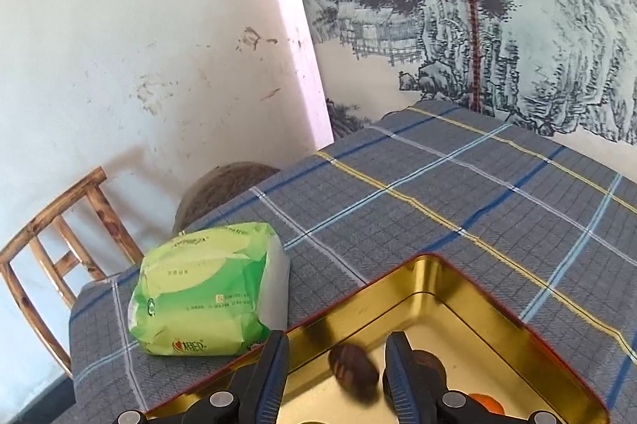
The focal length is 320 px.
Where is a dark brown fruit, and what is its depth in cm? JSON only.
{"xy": [355, 371], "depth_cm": 19.3}
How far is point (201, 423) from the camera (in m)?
0.067
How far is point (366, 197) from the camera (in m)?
0.348
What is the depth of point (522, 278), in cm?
23.8
